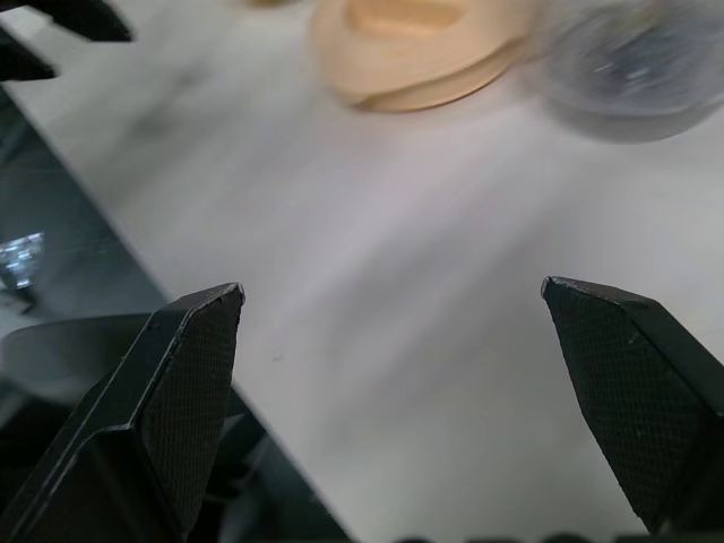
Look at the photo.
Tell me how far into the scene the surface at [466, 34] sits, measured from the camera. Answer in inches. around 8 in
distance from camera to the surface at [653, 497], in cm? around 7 cm
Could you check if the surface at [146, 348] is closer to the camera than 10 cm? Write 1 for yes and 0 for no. 1
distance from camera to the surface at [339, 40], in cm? around 24 cm
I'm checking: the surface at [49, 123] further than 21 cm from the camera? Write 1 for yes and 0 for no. 1
